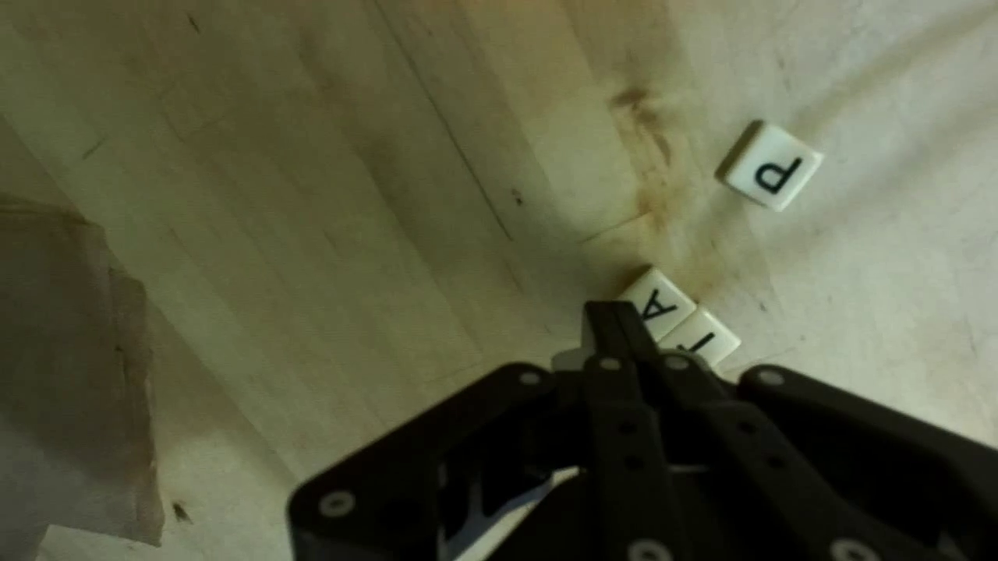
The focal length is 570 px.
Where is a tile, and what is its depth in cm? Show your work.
Location: (770, 170)
Edge pixels: (736, 145), (802, 187)
Apparent size = √((802 − 736)² + (187 − 145)²) = 78 px
Physical size ≈ 2.1 cm
Distance from the camera = focal length × physical size ÷ apparent size = 570 × 2.1 ÷ 78 = 15.3 cm
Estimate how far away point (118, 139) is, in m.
0.174
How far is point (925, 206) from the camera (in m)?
0.159
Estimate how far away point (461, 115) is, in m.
0.161
